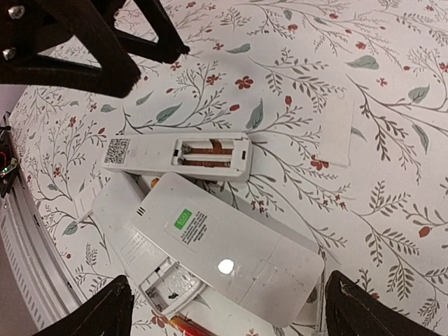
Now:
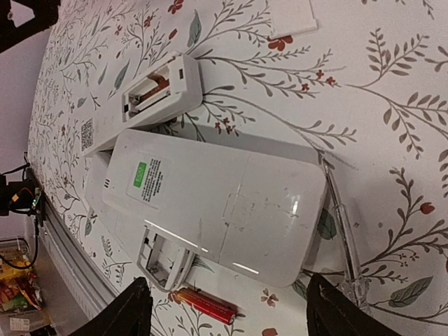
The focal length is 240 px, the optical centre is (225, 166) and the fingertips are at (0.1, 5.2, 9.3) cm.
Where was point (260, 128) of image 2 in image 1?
[285, 218]
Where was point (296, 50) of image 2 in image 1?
[328, 175]
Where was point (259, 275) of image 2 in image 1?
[267, 317]
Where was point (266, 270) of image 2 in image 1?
[273, 314]
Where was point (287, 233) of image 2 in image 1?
[293, 294]
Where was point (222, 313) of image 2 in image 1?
out of view
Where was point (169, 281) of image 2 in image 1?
[169, 309]
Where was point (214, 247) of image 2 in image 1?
[240, 292]
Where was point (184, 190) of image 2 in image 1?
[224, 246]
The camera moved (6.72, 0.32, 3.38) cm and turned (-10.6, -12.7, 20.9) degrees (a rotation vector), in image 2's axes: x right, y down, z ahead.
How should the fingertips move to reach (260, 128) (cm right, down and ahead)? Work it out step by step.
Same point in image 1: (285, 218)
Lens distortion: small
Corrected for the turn = (285, 218) rotated by (10.6, 12.7, -20.9) degrees = (352, 140)
Disparity in x = 352 − 260 = 92 px
Pixels from centre = 352 − 225 = 127 px
Depth = (focal length × move right − pixels from centre × move ahead) / disparity = (240 × 6.72 − 127 × 3.38) / 92 = (1612.8 − 429.26) / 92 = 1183.54 / 92 = 12.9 cm
Right of the camera = (x − centre x) × depth / focal length = (260 − 225) × 12.9 / 240 = 1.9 cm
Down from the camera = (y − centre y) × depth / focal length = (128 − 166) × 12.9 / 240 = -2.0 cm
From the fingertips = (right, down, depth) − fingertips = (1.9, -2.0, 12.9) − (0.1, 5.2, 9.3) = (1.8, -7.2, 3.6) cm
If I closed now, would that point be between the fingertips? no
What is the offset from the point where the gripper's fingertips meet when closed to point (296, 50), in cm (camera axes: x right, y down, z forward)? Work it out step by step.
Same point in image 1: (328, 175)
Lens distortion: significant, but it mostly cancels in the depth
Corrected for the turn = (328, 175) rotated by (10.6, 12.7, -20.9) degrees = (389, 75)
Disparity in x = 389 − 296 = 93 px
Pixels from centre = 389 − 225 = 164 px
Depth = (focal length × move right − pixels from centre × move ahead) / disparity = (240 × 6.72 − 164 × 3.38) / 93 = (1612.8 − 554.32) / 93 = 1058.48 / 93 = 11.4 cm
Right of the camera ≈ 3.8 cm
Down from the camera ≈ -6.2 cm
From the fingertips = (right, down, depth) − fingertips = (3.8, -6.2, 11.4) − (0.1, 5.2, 9.3) = (3.7, -11.4, 2.1) cm
If I closed now, would that point be between the fingertips? no
